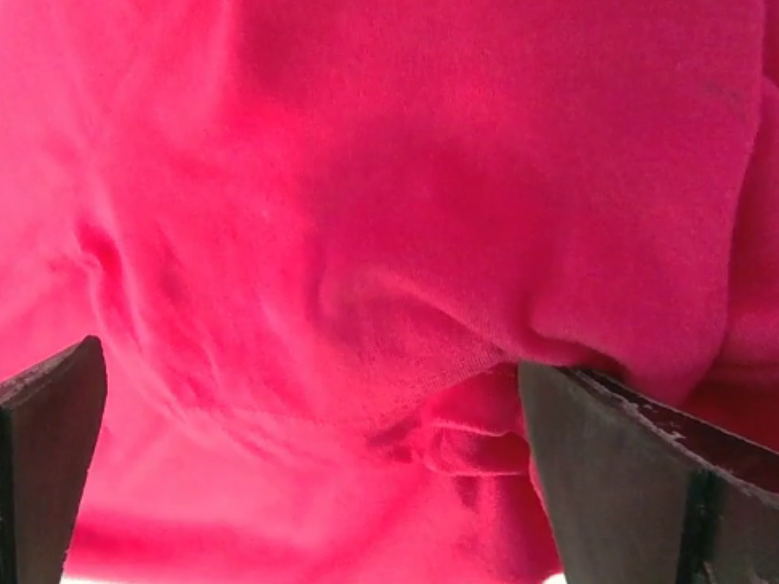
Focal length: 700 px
[INFO] fingertips → the pink cloth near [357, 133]: 1.9 inches
